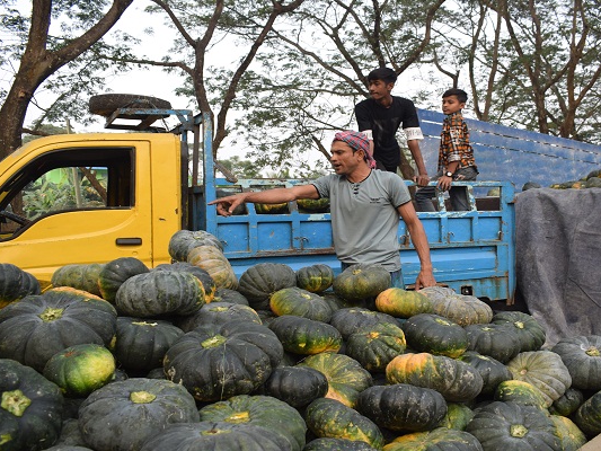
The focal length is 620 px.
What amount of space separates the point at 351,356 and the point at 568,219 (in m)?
4.48

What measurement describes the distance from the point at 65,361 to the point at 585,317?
19.2 ft

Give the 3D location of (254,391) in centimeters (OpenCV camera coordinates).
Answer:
(-20, 71, 265)

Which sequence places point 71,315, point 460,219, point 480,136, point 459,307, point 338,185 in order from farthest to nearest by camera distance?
point 480,136 > point 460,219 > point 338,185 > point 459,307 > point 71,315

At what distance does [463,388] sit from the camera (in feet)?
9.53

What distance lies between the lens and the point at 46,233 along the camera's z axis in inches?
203

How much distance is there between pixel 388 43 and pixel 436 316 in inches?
654

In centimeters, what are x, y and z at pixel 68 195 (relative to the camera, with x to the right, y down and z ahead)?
(-664, -86, 1810)

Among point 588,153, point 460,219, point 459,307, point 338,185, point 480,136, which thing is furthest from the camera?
point 588,153

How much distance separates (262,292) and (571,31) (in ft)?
62.7

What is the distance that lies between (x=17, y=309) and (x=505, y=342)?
8.45 feet

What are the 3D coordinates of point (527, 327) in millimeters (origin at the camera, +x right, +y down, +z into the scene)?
(1442, 649, 3847)

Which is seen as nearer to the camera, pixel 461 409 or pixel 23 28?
pixel 461 409

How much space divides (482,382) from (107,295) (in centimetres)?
204

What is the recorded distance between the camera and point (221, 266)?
403 centimetres

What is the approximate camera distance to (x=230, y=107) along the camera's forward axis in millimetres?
18878

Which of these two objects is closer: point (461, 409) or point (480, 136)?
point (461, 409)

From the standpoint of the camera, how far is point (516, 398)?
306 centimetres

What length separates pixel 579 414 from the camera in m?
3.29

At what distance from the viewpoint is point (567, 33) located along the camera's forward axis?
19.8 meters

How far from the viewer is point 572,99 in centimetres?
1867

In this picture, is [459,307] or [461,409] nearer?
[461,409]

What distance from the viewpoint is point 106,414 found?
2193mm
